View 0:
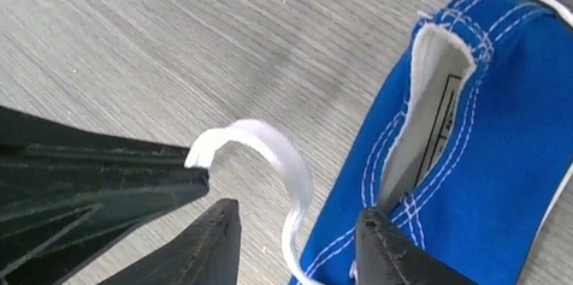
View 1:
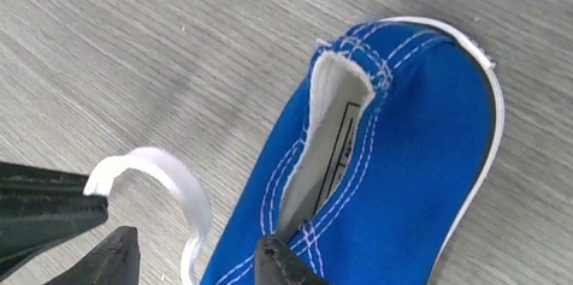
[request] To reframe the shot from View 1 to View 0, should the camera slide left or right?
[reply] left
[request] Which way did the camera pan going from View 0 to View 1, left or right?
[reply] right
